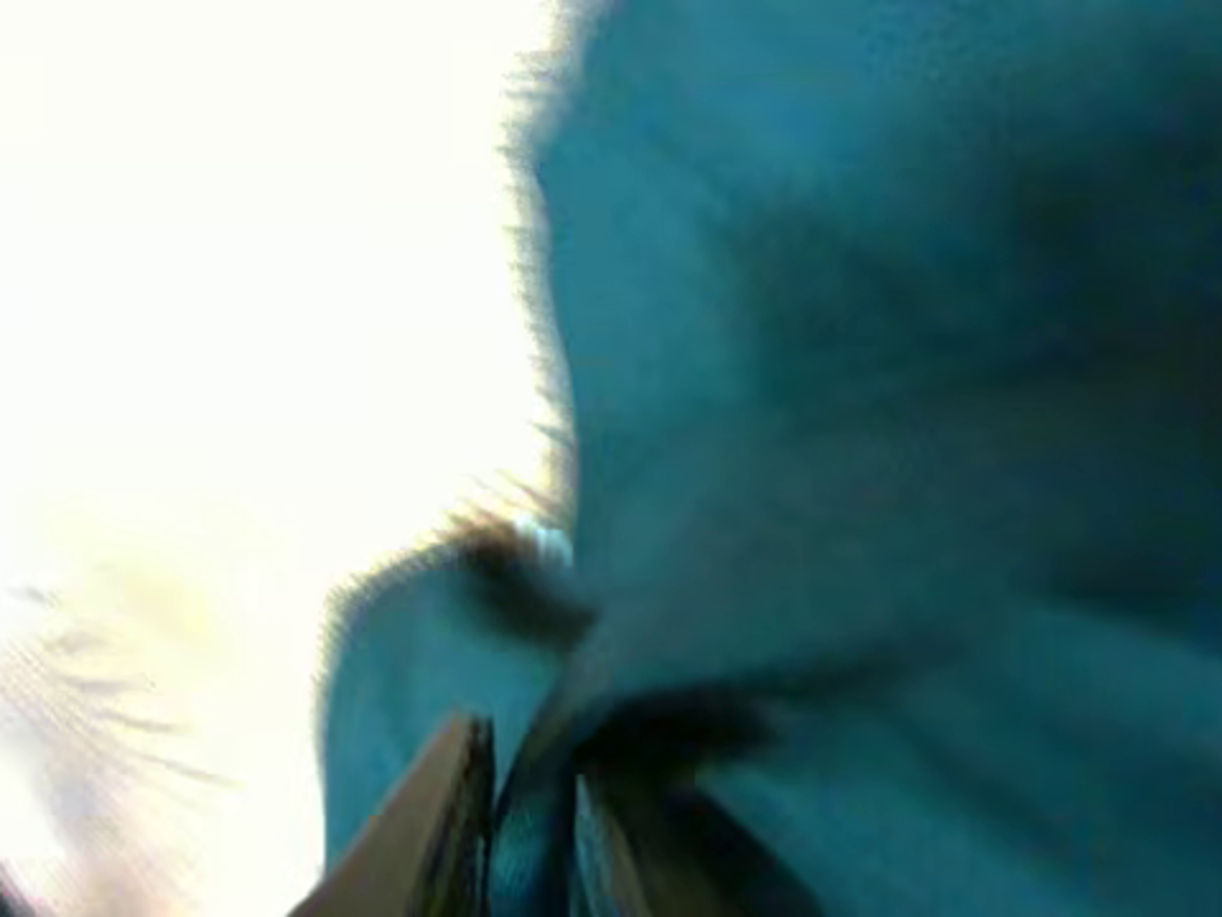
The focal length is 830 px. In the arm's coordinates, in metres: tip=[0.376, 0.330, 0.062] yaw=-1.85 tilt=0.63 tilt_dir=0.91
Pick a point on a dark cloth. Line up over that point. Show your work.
Dark cloth: pixel (948, 227)
Where the gripper would land: (728, 592)
Offset right in the picture ~ 0.029 m
Offset up in the picture ~ 0.062 m
Picture right, in the arm's axes = (cos(yaw), sin(yaw)) = (cos(-1.85), sin(-1.85)) = (-0.276, -0.961)
Picture up, in the arm's axes = (-sin(yaw), cos(yaw)) = (0.961, -0.276)
Move = offset right * picture right + offset up * picture up = 0.029 * (-0.276, -0.961) + 0.062 * (0.961, -0.276) = (0.052, -0.045) m
New position = tip + move = (0.376, 0.330) + (0.052, -0.045) = (0.428, 0.285) m
Length of the move = sqrt(0.052**2 + (-0.045)**2) = 0.069 m
Lined up already (within 0.02 m)? 0.069 >= 0.02, so no
